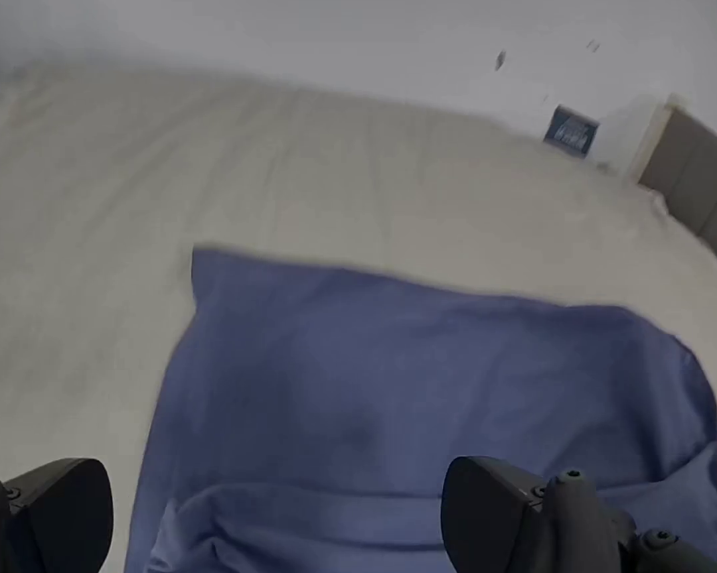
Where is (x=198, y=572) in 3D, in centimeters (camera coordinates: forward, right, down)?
(15.9, -8.1, 16.5)

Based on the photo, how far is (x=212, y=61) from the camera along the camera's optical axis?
0.823 m

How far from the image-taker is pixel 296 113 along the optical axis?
2.106 ft

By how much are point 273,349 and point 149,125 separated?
0.458m

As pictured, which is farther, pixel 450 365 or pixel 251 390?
pixel 450 365

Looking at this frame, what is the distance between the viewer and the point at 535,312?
37.8cm

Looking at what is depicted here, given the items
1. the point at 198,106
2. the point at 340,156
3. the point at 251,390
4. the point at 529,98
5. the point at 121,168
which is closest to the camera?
the point at 251,390

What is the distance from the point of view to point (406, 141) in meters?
0.656

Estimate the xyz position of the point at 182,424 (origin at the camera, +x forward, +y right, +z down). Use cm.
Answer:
(21.6, -11.2, 9.2)

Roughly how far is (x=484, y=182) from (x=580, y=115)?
0.687 metres

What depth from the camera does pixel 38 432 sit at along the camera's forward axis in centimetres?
17.5

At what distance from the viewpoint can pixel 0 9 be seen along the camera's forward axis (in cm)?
54.8

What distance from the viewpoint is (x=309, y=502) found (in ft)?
0.687

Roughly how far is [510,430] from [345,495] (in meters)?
0.147

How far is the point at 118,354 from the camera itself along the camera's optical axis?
0.771 ft

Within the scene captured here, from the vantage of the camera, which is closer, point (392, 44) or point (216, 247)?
point (216, 247)

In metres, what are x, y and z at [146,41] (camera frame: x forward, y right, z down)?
(0.754, -0.532, -0.672)

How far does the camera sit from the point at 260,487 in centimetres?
20.6

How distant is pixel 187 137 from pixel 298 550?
527mm

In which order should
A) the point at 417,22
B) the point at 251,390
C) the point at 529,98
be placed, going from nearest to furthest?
the point at 251,390
the point at 417,22
the point at 529,98

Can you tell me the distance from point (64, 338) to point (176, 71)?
85.5 centimetres

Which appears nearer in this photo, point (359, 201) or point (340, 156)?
point (359, 201)

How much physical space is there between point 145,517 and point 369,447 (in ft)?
0.504
